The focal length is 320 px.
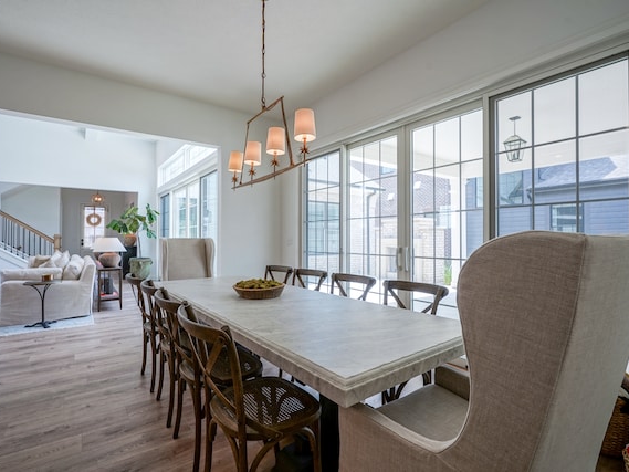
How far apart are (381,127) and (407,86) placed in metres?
0.48

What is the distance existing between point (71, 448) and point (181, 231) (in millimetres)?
6279

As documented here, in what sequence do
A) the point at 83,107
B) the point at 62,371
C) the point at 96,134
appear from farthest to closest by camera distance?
the point at 96,134 → the point at 83,107 → the point at 62,371

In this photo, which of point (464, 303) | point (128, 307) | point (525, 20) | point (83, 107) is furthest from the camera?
point (128, 307)

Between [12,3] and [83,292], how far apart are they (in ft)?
11.4

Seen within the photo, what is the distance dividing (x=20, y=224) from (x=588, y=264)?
10625 mm

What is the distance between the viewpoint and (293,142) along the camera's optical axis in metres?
4.60

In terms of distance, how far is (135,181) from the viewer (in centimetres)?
852

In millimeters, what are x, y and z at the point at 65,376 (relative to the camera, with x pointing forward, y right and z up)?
(2628, -2115, -1193)

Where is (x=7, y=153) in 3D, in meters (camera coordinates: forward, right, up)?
(6.95, -6.96, 1.88)

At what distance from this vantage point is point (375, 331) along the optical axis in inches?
57.1

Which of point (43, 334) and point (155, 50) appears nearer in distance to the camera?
point (155, 50)

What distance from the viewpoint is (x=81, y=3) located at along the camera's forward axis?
94.7 inches

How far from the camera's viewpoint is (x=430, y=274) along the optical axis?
3.01m

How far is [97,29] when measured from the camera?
272 cm

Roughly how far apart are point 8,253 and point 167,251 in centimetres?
618

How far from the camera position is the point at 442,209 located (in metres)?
2.95

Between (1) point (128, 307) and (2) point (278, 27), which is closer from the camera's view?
(2) point (278, 27)

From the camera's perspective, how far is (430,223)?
3035mm

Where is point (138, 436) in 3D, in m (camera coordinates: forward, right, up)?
(1.85, -1.05, -1.19)

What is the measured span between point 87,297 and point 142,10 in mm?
3883

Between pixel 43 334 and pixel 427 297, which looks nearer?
pixel 427 297

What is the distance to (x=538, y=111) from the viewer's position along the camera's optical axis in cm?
236
